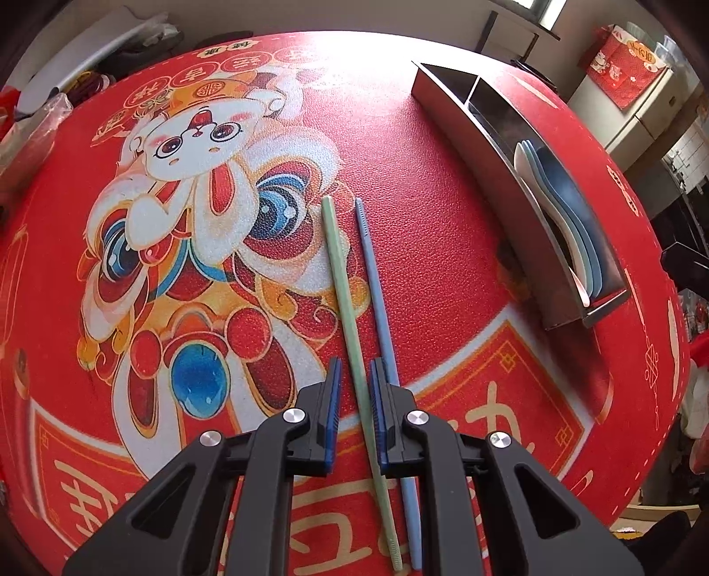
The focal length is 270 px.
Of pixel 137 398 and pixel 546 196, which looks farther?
pixel 546 196

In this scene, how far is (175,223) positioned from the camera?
0.482ft

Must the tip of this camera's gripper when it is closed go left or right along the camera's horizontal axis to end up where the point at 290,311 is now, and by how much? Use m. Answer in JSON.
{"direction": "left", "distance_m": 0.031}

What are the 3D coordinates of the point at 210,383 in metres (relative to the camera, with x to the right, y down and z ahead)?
(-0.071, 0.045, 0.119)

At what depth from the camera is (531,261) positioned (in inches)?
6.08

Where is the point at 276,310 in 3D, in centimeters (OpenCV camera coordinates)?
(-3.9, 0.8, 13.7)

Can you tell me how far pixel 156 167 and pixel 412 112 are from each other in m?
0.24

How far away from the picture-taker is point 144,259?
136 millimetres

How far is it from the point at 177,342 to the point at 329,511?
0.386ft

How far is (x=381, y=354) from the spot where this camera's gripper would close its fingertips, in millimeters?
17

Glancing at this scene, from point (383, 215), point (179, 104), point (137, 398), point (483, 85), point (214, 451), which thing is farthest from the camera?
point (483, 85)

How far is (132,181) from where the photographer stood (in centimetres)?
15.5

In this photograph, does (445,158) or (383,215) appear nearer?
(383,215)

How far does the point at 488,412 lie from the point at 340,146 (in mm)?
206

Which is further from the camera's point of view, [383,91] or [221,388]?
[383,91]

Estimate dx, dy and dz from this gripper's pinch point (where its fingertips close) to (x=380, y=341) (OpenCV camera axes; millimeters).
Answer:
(15, -11, 6)

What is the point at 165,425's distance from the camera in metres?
0.11

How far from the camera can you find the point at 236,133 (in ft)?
0.59

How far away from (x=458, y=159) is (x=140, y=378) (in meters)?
0.28

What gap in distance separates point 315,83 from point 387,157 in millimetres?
137

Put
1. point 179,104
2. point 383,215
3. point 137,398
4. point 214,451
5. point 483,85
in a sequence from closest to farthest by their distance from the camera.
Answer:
point 214,451, point 137,398, point 383,215, point 179,104, point 483,85

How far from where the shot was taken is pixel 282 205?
0.16m

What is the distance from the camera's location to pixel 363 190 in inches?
6.75

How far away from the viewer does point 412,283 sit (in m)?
0.15

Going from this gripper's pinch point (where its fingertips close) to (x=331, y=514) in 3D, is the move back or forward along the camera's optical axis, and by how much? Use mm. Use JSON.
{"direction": "back", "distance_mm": 27}

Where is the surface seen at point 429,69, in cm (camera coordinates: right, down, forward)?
(8.1, -23.7, 20.6)

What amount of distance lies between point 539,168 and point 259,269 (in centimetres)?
22.6
